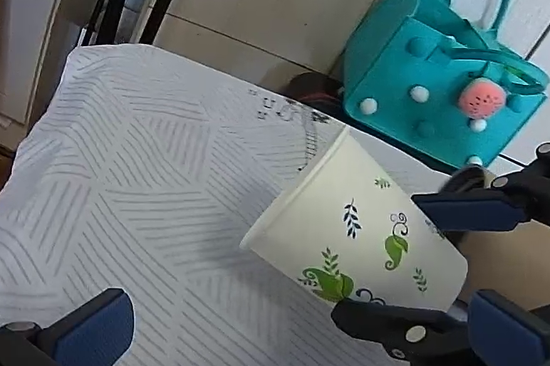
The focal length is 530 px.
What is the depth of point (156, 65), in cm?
33.7
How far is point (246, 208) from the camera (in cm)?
28.4
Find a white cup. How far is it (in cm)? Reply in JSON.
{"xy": [343, 233], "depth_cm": 19.7}
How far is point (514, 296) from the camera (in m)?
0.285
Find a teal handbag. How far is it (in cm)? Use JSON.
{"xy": [434, 82], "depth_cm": 76.6}
